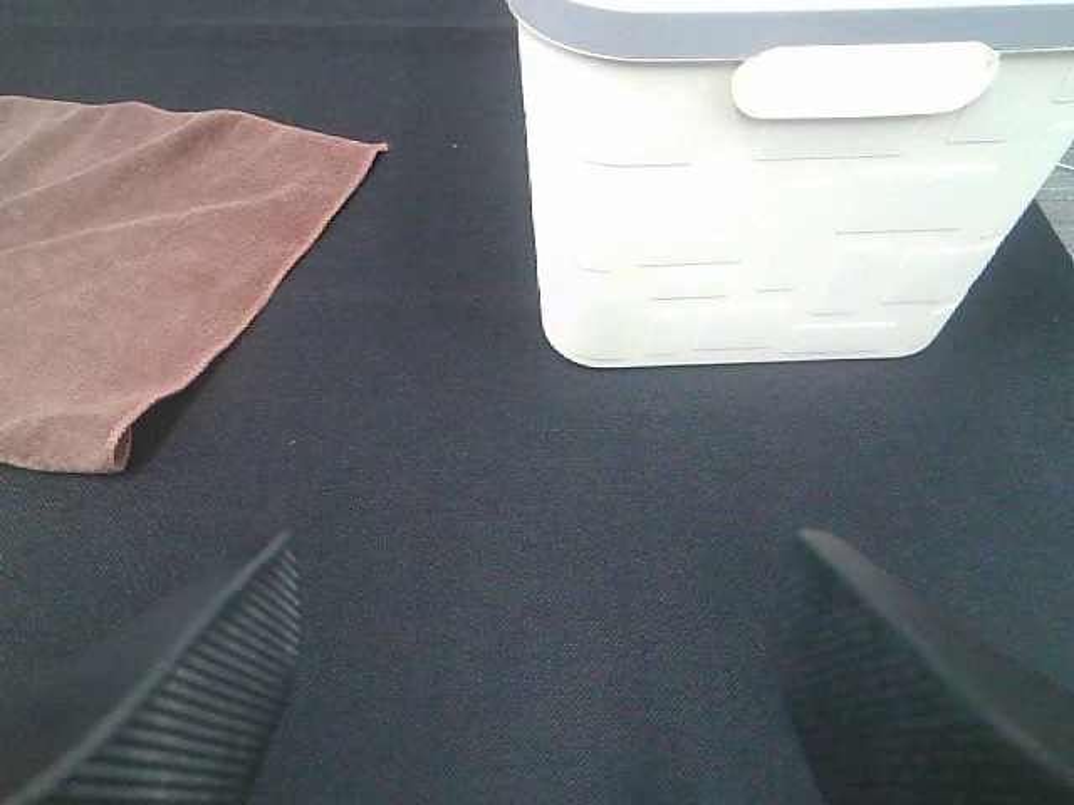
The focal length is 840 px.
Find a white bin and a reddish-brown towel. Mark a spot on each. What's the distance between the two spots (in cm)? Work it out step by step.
White bin: pixel (774, 180), depth ≈ 31.2 cm
Reddish-brown towel: pixel (155, 225), depth ≈ 47.0 cm
Gap in the image plane ≈ 30.0 cm
Depth gap = 47.0 − 31.2 = 15.8 cm
Distance = √(gap in the image plane² + depth gap²) = √(30.0² + 15.8²) = 33.9 cm
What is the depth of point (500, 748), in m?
0.304
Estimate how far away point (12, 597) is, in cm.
33.5
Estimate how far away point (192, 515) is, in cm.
35.9
